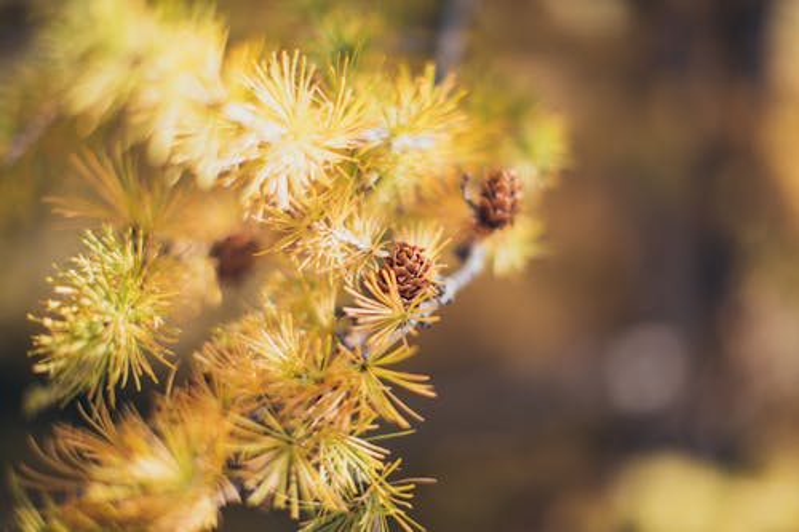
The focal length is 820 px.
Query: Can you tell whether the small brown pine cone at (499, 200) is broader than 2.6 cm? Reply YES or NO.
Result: NO
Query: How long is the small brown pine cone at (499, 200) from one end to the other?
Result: 1.9 cm
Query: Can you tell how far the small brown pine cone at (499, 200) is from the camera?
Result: 24.8 cm
